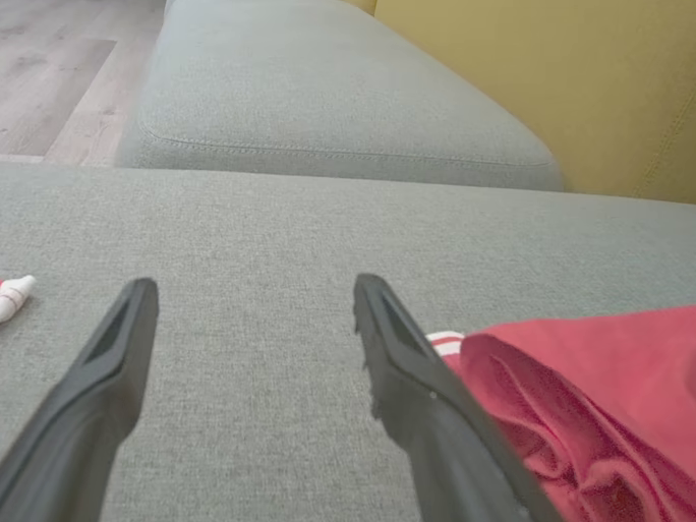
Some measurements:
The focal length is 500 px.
Check if the point at (x=115, y=55) is closer to camera than the point at (x=47, y=263).
a. Yes
b. No
-> b
Say which is nearer to the lens: the point at (x=547, y=426) or the point at (x=245, y=325).
a. the point at (x=245, y=325)
b. the point at (x=547, y=426)
-> b
Based on this photo, what's the distance between the point at (x=529, y=424) and the point at (x=47, y=263)?
a. 1.07 metres
b. 0.51 metres
c. 0.24 metres
d. 2.24 metres
-> c
depth of the point at (x=640, y=384)
a. 0.18 metres
b. 0.04 metres
c. 0.08 metres
d. 0.40 metres
-> a
How far is the point at (x=529, y=424) from me, looking through this camera?
a. 0.08 metres
b. 0.17 metres
-> b
